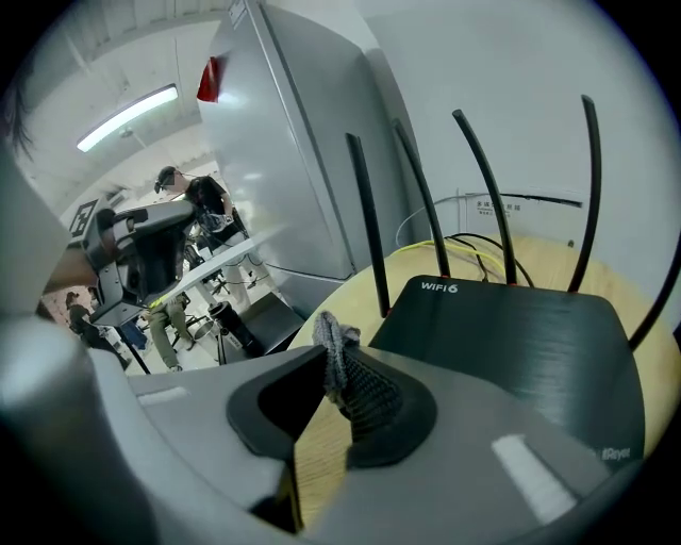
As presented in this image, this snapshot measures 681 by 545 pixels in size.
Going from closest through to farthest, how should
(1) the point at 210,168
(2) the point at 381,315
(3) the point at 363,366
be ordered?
(3) the point at 363,366 → (2) the point at 381,315 → (1) the point at 210,168

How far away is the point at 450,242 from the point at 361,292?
0.696ft

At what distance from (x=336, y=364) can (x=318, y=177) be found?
281 mm

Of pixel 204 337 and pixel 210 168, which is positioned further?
pixel 210 168

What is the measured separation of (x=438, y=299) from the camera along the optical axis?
135 mm

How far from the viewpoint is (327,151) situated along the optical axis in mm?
268

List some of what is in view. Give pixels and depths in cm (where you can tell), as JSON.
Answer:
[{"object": "table", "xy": [553, 267]}, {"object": "cloth", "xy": [335, 360], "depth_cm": 9.6}, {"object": "router", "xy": [512, 340]}]

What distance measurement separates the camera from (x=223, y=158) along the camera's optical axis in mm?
388

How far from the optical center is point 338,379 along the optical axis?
91 millimetres

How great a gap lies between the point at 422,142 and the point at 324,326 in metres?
0.450

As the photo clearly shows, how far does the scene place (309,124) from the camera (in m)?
0.227

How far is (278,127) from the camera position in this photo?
219 mm

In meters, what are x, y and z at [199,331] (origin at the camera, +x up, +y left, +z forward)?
(-0.525, 1.168, 1.035)

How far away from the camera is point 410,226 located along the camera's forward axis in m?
0.637

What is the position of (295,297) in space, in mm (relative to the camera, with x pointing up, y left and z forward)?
(-112, 171, 603)

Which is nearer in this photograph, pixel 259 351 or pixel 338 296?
pixel 338 296

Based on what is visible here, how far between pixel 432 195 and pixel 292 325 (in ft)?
1.963

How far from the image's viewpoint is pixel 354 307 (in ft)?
0.740
